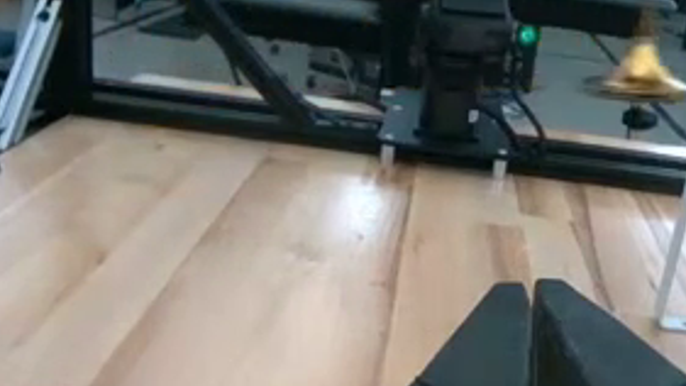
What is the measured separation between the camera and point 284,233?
0.586 m

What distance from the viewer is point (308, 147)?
2.516ft

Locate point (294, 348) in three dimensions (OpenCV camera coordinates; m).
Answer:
(-0.025, 0.085, 0.449)

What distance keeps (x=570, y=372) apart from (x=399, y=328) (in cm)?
40.2

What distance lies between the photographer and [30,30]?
73.8 cm

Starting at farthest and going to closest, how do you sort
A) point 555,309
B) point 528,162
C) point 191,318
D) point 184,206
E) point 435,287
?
1. point 528,162
2. point 184,206
3. point 435,287
4. point 191,318
5. point 555,309

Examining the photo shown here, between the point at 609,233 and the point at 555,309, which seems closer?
the point at 555,309

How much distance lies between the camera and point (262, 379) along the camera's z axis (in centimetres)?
41.9

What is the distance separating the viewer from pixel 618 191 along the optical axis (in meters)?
0.732

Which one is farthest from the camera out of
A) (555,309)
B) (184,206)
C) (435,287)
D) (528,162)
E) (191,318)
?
(528,162)

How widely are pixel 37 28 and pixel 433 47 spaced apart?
349 mm

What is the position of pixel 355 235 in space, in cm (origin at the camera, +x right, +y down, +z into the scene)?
(1.1, 3.1, 59.0)

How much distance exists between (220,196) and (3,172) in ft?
0.551

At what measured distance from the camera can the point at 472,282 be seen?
0.536m

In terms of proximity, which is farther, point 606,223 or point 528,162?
point 528,162

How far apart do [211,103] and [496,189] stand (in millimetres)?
299

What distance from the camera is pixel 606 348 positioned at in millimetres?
80

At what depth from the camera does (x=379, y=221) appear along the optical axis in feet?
2.045

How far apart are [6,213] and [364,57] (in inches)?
26.88

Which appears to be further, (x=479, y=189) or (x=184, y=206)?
(x=479, y=189)

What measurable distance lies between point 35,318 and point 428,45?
1.358 ft

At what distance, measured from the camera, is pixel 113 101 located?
801mm

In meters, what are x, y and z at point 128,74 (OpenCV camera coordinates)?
(-0.228, -0.129, 0.900)
